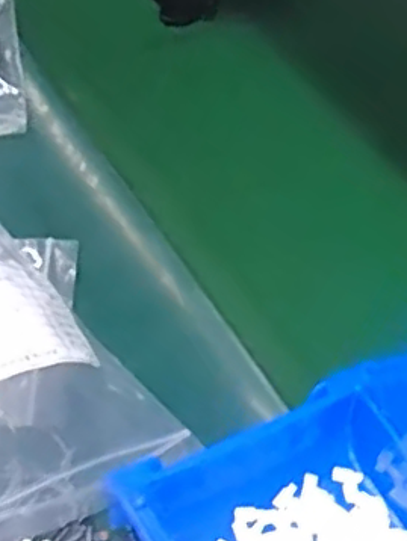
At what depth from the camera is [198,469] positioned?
28.4cm

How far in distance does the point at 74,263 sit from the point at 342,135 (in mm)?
201

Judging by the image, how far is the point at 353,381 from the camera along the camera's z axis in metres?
0.297

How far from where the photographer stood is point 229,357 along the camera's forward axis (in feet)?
1.155

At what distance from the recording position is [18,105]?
1.492ft

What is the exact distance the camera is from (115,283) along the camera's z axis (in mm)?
370

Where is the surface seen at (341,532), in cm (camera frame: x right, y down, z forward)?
(4.9, 9.4, 29.3)

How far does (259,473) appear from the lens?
0.295 m

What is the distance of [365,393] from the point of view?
0.966 ft

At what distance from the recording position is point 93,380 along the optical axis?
0.334 metres

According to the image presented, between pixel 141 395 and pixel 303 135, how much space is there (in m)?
0.233

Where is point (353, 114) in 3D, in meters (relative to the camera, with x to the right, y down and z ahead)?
(0.089, -0.092, 0.516)

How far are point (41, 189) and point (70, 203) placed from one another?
22mm

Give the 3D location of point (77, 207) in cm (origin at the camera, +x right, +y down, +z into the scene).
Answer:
(-5.8, -2.8, 39.4)

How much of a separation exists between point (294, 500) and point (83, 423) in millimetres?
87

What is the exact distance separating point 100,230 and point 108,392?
0.083 meters

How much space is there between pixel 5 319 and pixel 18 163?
13.1 centimetres

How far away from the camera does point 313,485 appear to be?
0.993 ft
